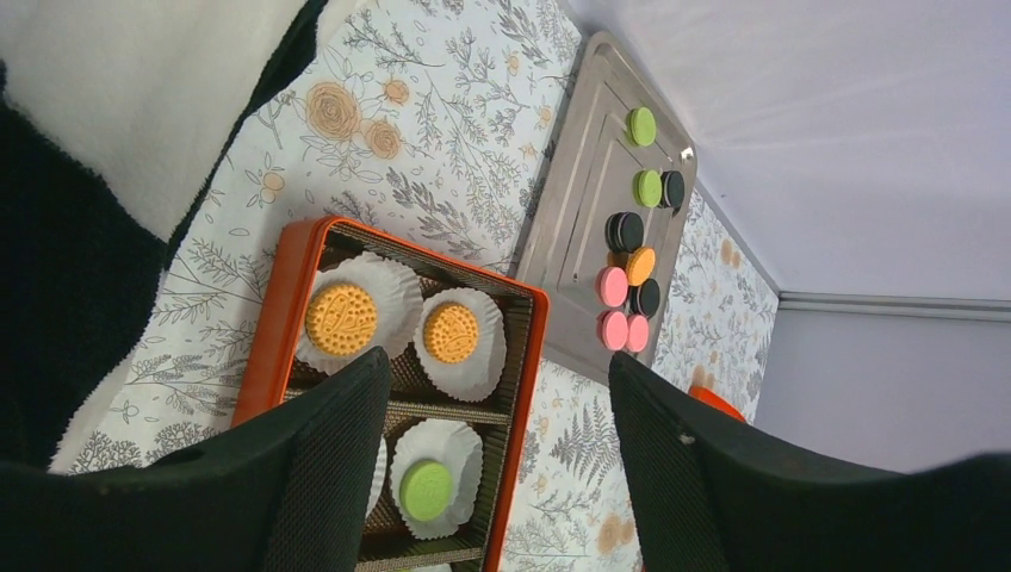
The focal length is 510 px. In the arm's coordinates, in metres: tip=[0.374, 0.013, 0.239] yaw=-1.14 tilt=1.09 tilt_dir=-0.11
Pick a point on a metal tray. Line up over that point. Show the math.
Metal tray: at (599, 161)
Where the gripper would land: (240, 319)
Offset right in the image ~ 0.358 m
Offset up in the image ~ 0.158 m
Image right, in the arm's axes = (cos(yaw), sin(yaw)) = (cos(-1.14), sin(-1.14)) = (0.418, -0.909)
Image up, in the arm's axes = (-sin(yaw), cos(yaw)) = (0.909, 0.418)
Move = offset right * image right + offset up * image up = 0.358 * (0.418, -0.909) + 0.158 * (0.909, 0.418) = (0.293, -0.259) m
Target = tip + move = (0.374, 0.013) + (0.293, -0.259) = (0.667, -0.246) m
Distance to move = sqrt(0.293**2 + (-0.259)**2) = 0.391 m
Already lined up (within 0.02 m)? 0.391 >= 0.02, so no
